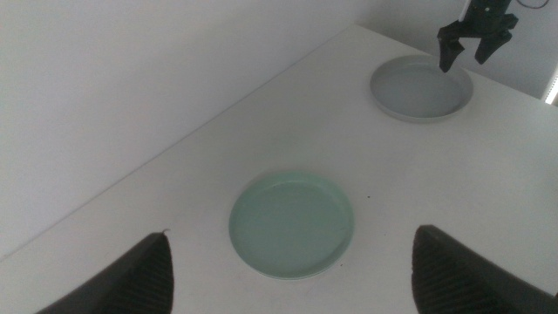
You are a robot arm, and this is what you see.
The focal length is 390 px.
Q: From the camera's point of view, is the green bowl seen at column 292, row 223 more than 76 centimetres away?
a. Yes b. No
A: b
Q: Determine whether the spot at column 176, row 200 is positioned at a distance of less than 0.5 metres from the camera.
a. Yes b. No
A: b
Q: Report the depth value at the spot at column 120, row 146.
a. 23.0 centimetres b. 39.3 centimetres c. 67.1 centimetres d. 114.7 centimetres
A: c
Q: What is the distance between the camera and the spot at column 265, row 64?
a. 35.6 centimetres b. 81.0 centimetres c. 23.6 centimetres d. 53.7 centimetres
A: b
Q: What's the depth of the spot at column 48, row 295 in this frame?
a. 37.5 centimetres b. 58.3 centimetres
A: b
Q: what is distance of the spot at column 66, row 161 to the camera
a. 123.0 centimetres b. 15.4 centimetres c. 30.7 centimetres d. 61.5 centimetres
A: d
